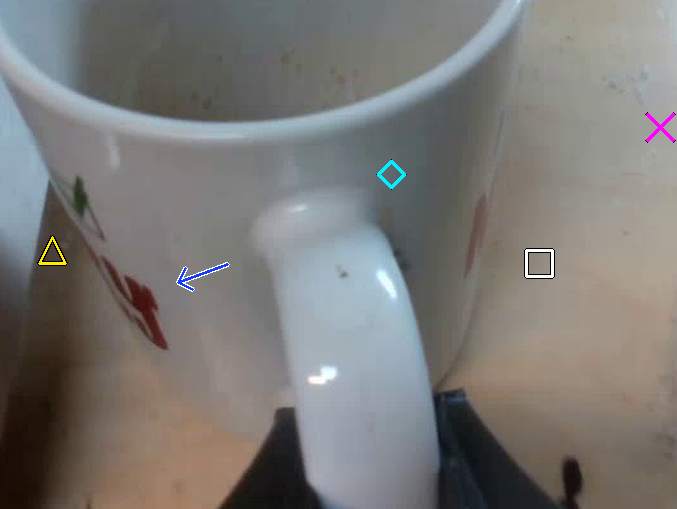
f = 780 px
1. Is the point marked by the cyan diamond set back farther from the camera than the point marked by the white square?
No
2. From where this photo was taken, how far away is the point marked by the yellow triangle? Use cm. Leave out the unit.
21.3
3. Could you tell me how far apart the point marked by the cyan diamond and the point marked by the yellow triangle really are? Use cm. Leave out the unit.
13.2
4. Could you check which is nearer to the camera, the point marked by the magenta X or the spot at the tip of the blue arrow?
spot at the tip of the blue arrow
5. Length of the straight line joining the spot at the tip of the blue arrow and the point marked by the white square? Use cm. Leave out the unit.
10.6
